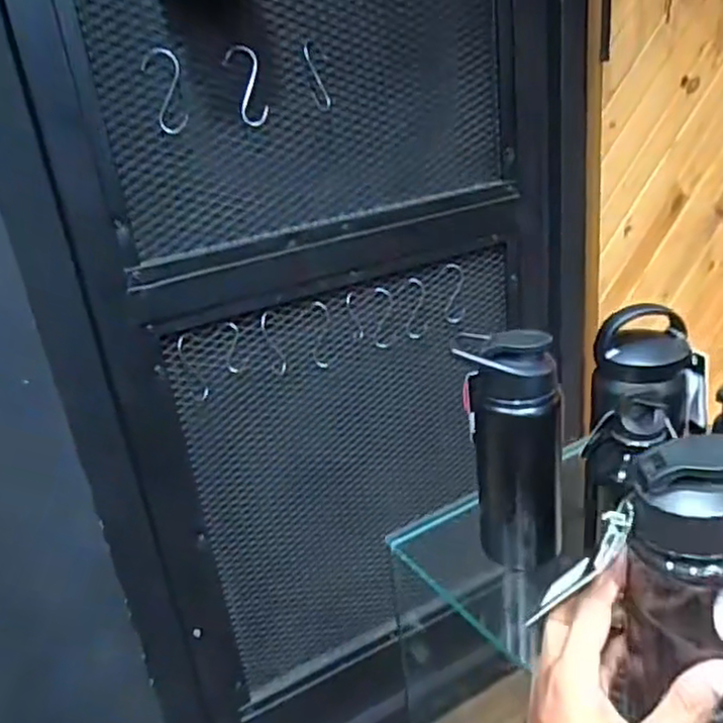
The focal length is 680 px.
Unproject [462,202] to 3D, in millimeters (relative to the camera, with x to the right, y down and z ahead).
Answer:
(196, -308, 1313)

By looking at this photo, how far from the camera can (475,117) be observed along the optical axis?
4.166ft

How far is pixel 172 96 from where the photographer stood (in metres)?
1.002

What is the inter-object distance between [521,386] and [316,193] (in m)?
0.728

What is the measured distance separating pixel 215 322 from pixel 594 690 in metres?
0.883

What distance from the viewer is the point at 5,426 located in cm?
87.1

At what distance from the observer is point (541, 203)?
1393 millimetres

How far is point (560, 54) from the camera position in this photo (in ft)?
4.266

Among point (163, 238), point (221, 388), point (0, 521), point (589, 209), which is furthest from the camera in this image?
point (589, 209)

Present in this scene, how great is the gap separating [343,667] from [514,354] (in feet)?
3.901

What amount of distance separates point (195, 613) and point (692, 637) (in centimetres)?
107.9

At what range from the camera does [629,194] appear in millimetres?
1473

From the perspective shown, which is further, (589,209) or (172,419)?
(589,209)

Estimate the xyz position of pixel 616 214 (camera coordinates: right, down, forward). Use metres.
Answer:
(0.555, -0.320, 1.477)

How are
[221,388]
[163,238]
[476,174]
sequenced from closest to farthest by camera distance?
[163,238]
[221,388]
[476,174]

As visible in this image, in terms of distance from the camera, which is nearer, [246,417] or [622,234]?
[246,417]

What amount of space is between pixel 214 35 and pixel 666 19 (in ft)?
3.020

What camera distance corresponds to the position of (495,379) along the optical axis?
54.3cm

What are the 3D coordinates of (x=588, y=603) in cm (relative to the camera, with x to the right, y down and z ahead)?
(12.6, 13.5, 37.8)

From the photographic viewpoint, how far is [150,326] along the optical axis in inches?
41.77

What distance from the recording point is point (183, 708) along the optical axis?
1.339 metres

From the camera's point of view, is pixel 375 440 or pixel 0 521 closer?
pixel 0 521

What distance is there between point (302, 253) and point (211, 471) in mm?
418
